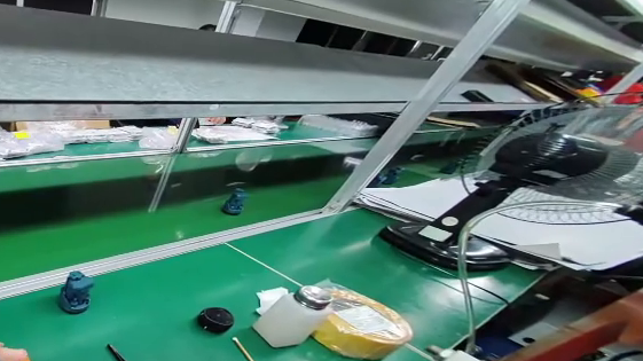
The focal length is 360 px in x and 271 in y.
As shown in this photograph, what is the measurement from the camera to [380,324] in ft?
2.221

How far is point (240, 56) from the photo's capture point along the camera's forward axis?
0.846 m

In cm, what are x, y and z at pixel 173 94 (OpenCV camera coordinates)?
(-18.4, -18.0, 57.3)

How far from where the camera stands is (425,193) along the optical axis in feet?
5.098

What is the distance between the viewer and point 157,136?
1453mm

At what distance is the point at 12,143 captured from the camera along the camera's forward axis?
0.943 m

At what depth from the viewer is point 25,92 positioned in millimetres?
360

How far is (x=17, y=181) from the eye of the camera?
1.344 metres

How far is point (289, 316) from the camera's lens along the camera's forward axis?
56.1 centimetres

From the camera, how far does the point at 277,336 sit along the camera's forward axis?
22.59 inches
